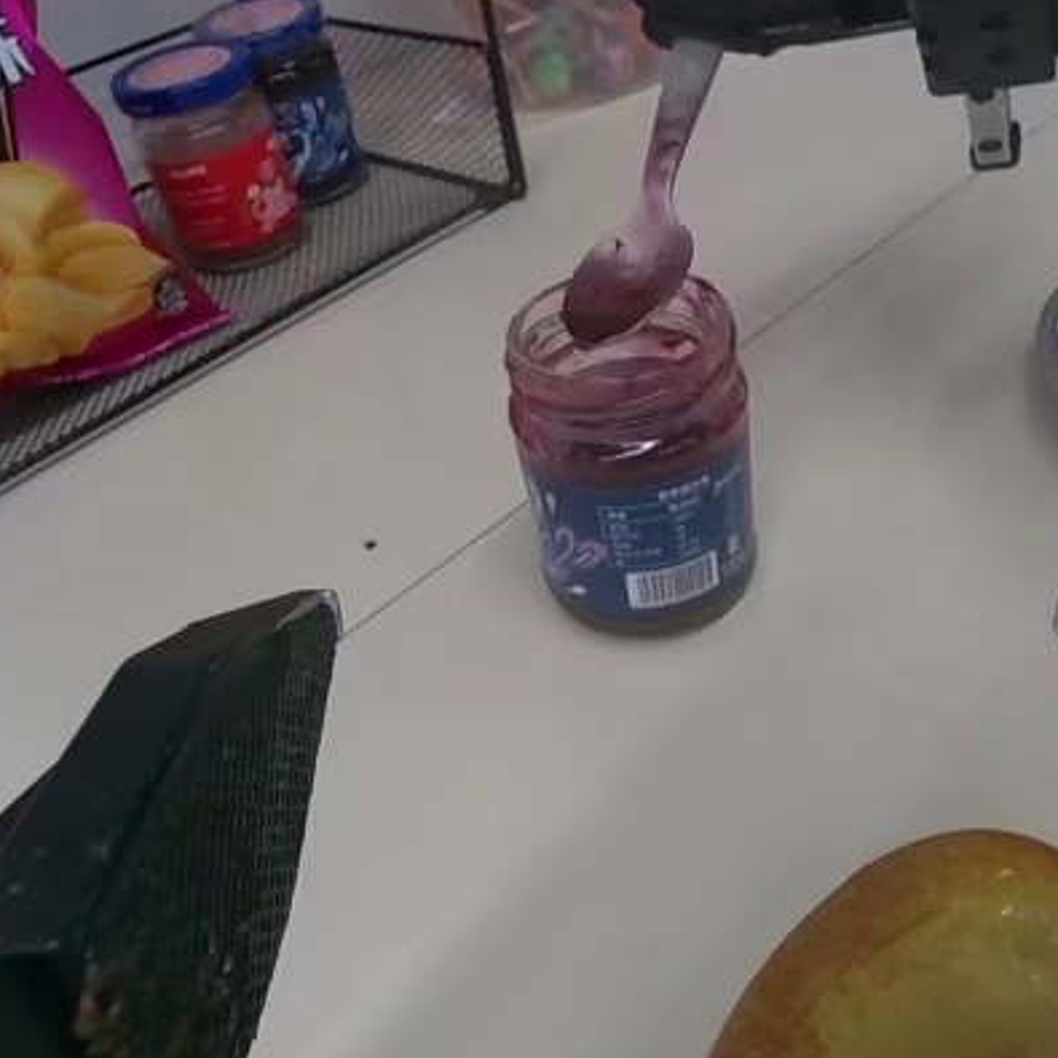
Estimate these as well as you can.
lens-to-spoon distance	0.237 m
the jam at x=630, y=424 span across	0.054 m
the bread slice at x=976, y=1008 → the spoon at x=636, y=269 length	0.161 m
